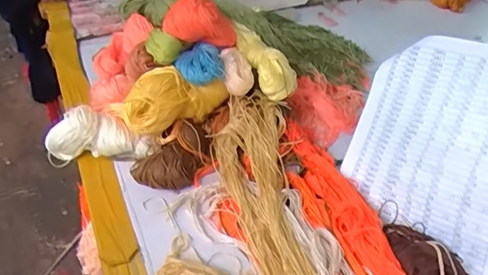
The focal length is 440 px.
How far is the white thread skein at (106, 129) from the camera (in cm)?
56.7
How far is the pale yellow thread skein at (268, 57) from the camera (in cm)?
60.7
